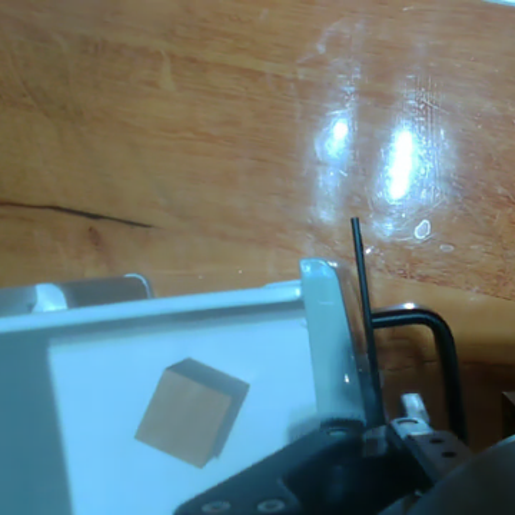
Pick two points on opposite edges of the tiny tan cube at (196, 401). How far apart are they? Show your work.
True span ≈ 3.7 cm
Opposite edges: (172, 455), (211, 368)
Span in the image = √((211 - 172)² + (455 - 368)²) = 95 px
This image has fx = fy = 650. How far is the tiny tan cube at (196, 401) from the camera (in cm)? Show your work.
Depth = focal length · true span / span in the image = 650 · 3.7 / 95 = 25.3 cm
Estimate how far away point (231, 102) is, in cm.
38.3
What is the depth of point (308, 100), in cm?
38.1
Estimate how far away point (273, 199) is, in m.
0.383
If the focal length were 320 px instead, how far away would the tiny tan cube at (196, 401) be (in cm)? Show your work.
Depth = focal length · true span / span in the image = 320 · 3.7 / 95 = 12.5 cm
